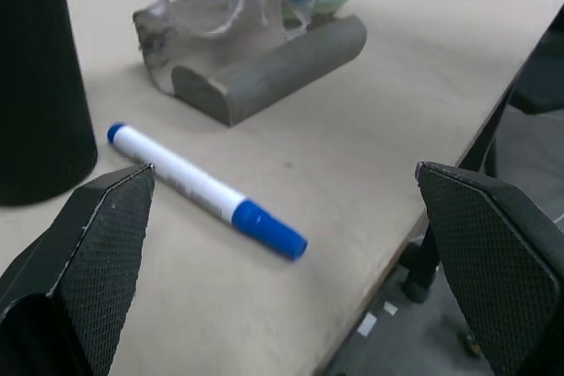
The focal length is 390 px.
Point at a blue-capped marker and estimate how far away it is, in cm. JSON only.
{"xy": [201, 188], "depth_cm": 16.6}
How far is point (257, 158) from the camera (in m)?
0.20
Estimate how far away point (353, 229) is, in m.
0.16
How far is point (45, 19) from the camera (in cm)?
14.0
